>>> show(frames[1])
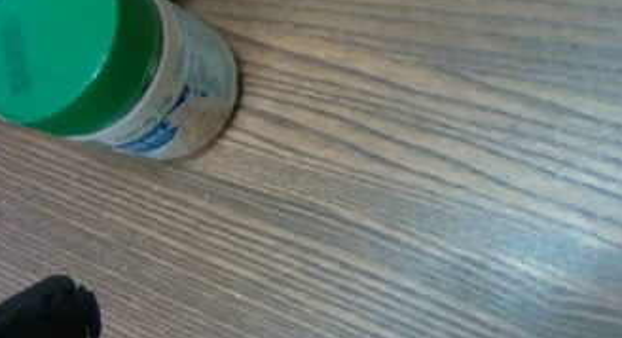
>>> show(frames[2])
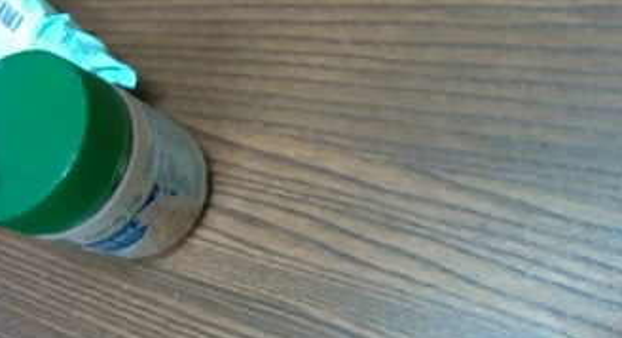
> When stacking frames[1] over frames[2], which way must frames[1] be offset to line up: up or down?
down
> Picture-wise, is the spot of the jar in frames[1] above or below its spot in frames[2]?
above
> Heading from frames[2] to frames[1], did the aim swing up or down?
down
